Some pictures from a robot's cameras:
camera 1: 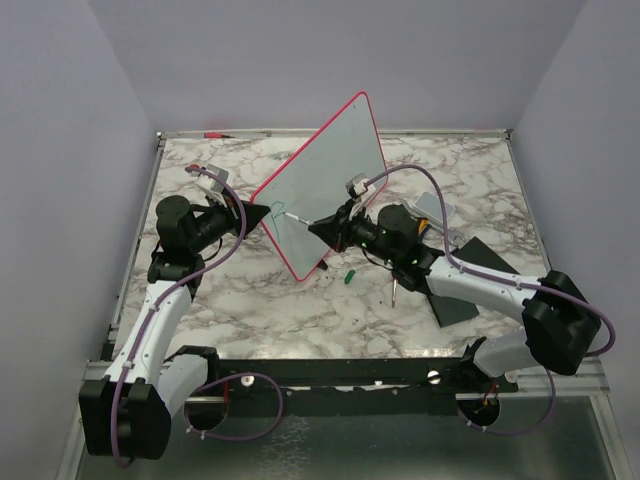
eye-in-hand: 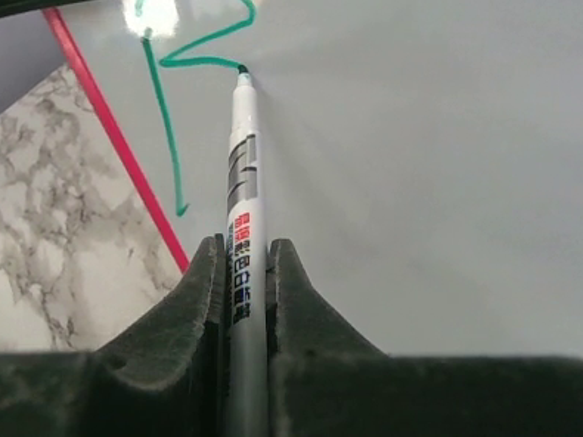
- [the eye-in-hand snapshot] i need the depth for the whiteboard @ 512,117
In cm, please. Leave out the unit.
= 19.1
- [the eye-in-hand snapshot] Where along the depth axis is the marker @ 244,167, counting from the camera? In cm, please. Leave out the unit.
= 15.7
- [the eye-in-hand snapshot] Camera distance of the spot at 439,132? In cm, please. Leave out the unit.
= 19.8
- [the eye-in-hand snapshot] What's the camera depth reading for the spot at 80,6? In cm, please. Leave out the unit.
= 18.7
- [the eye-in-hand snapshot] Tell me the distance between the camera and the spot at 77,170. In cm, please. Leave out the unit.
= 50.2
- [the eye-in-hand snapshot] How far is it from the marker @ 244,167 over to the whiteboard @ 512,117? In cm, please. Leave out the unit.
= 9.5
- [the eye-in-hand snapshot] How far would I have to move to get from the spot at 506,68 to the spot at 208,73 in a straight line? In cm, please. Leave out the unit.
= 9.8
